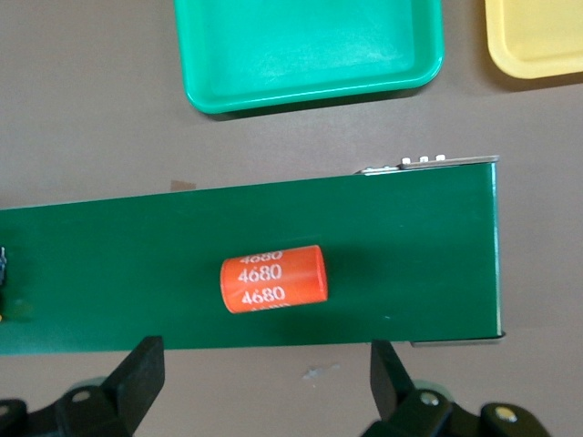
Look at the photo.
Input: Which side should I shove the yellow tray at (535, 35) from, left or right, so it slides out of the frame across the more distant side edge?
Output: Right.
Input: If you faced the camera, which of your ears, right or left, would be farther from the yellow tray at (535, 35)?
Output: Right.
